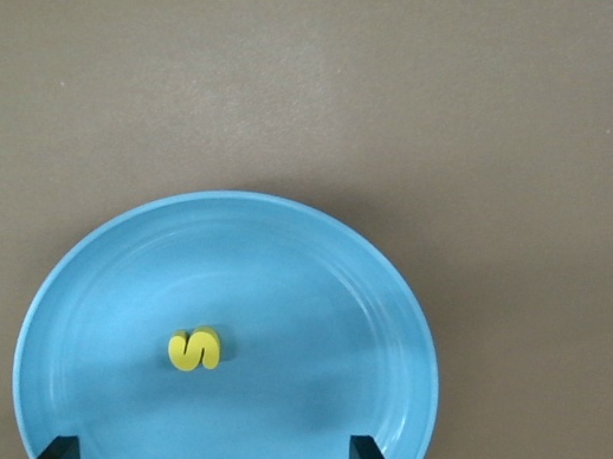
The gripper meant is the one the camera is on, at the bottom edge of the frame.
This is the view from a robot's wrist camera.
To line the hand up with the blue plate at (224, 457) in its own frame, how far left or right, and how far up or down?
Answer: It's 0.001 m left and 0.041 m down.
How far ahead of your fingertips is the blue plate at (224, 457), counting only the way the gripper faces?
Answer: 0.072 m more.
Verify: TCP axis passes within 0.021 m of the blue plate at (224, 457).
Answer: No
